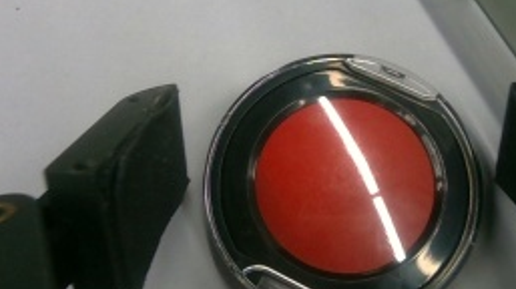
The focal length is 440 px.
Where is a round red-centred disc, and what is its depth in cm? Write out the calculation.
Location: (344, 177)
Edges: (255, 185), (434, 185)
Span in pixels = 434 - 255 = 179 px
True span ≈ 3.7 cm
Depth = focal length × true span / span in pixels = 440 × 3.7 / 179 = 9.1 cm
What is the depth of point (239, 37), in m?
0.12
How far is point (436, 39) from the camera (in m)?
0.12
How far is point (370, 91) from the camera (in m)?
0.10
